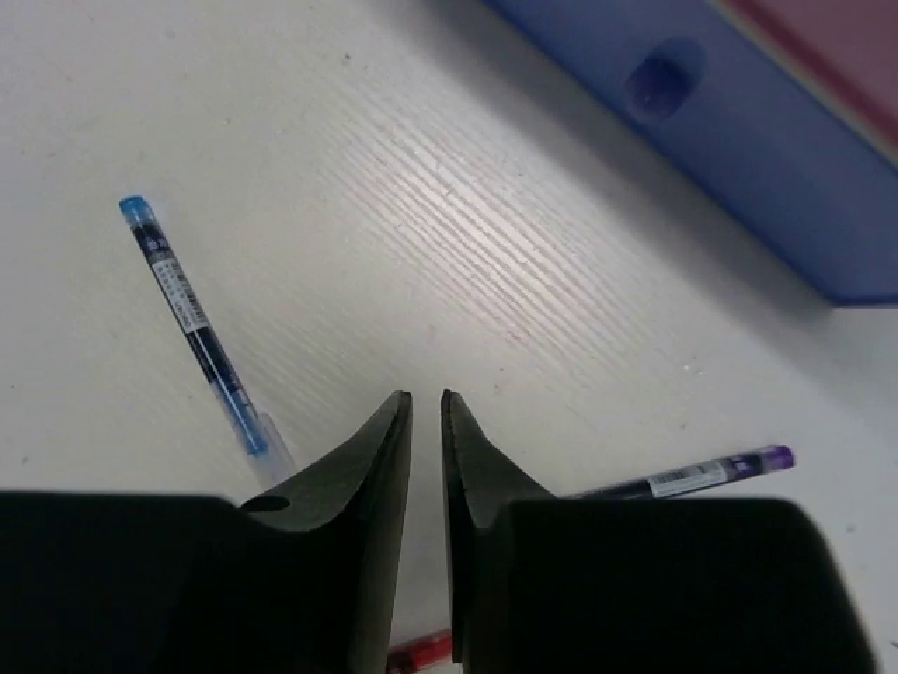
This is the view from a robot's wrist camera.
In image coordinates where x increases rightward, what sign, positive or negative, does the horizontal displacement from the dark purple pen located at (740, 466) to the blue pen located at (270, 459) have?
[a] negative
[b] positive
a
Using only one horizontal arrow key, which one, right or left, walks a crosshair from the blue pen located at (270, 459) onto the dark purple pen located at (740, 466)?
[a] left
[b] right
b
